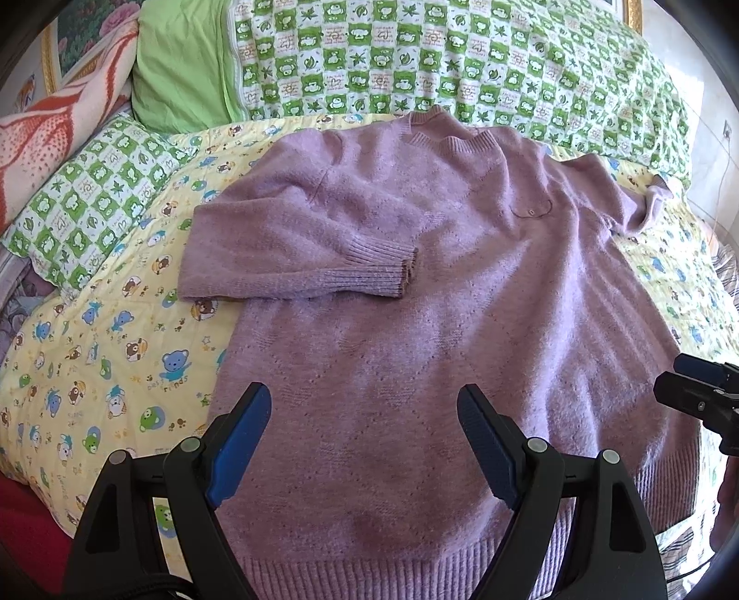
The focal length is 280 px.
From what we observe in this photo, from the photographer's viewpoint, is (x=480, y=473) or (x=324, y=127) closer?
(x=480, y=473)

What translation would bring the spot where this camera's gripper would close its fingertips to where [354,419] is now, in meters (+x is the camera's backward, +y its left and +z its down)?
(-0.042, 0.006, 0.035)

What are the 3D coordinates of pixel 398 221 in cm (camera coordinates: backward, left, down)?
(-28.6, -3.6, -9.3)

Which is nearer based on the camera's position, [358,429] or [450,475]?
[450,475]

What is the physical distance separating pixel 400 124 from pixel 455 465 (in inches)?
17.74

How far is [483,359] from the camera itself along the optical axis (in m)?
0.195

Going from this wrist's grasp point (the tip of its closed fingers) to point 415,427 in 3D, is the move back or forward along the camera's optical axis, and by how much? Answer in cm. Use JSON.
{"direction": "forward", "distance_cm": 3.6}

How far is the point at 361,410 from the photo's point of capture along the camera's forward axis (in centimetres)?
17.6

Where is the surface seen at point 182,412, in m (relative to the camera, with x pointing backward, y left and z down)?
(-0.183, 0.144, 0.082)

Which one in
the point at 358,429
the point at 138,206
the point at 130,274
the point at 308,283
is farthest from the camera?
the point at 138,206

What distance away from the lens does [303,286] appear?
22.0cm

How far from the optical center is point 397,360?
19.3cm

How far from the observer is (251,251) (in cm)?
26.1

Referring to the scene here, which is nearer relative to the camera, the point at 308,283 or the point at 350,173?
the point at 308,283

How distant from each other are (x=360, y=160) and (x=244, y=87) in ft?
0.986

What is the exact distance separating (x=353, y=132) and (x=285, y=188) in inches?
6.40

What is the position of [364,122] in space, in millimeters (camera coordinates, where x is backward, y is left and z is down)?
(-409, -1, -320)

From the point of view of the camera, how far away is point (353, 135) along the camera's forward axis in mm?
363

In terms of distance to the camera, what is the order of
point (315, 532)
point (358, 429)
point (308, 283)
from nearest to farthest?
point (315, 532) < point (358, 429) < point (308, 283)

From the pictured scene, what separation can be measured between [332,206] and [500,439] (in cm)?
27.8

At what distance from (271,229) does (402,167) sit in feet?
0.644

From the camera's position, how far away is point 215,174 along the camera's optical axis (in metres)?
0.362

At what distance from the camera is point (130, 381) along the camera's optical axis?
0.194 m

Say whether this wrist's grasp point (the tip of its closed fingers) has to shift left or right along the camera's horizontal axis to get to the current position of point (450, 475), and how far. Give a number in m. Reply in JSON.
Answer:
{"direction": "right", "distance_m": 0.051}

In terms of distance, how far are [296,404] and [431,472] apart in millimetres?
98

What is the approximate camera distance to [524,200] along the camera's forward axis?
0.329m

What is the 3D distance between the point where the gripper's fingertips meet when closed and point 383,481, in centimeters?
6.8
